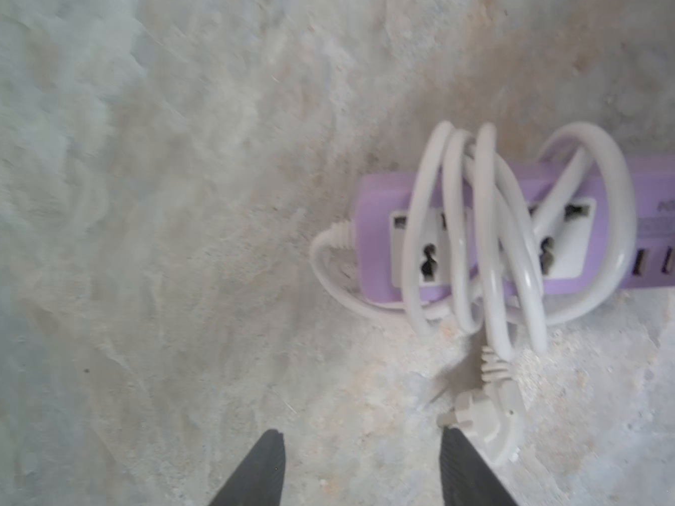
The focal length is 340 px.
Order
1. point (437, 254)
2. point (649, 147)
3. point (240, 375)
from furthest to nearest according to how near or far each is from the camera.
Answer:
point (240, 375), point (649, 147), point (437, 254)

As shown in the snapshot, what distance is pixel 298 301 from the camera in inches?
8.16

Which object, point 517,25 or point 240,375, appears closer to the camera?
point 517,25

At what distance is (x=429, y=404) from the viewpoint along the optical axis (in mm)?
193

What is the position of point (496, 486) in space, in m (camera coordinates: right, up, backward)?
(0.033, -0.045, -0.068)

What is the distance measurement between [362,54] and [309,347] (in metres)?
0.165

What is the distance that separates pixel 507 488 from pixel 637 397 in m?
0.085

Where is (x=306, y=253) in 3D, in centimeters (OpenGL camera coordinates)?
(-1.7, -0.1, -20.5)

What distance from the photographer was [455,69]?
181mm

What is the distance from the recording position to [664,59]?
0.519 ft

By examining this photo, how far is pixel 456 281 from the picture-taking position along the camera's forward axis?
11.9 centimetres

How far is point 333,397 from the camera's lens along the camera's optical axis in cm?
20.5

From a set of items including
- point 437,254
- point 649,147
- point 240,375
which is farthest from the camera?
point 240,375

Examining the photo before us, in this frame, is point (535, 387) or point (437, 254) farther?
point (535, 387)

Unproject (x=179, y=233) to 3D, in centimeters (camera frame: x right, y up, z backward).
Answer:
(-9.9, 1.2, -22.3)

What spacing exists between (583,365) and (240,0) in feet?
0.921

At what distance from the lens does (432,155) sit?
0.118 m

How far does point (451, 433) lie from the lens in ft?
0.290

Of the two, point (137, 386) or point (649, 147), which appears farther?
point (137, 386)

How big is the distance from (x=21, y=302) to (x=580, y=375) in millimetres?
360

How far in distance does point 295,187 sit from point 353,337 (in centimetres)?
9.1

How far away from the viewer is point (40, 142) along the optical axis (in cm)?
24.3
